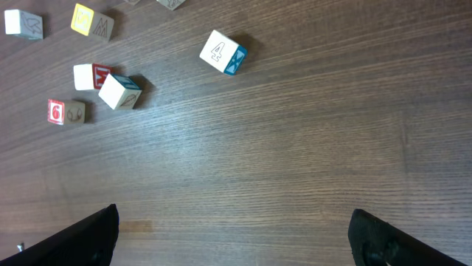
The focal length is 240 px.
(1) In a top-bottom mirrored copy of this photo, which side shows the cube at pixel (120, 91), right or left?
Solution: Left
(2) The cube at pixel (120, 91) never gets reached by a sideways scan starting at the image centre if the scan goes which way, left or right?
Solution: Right
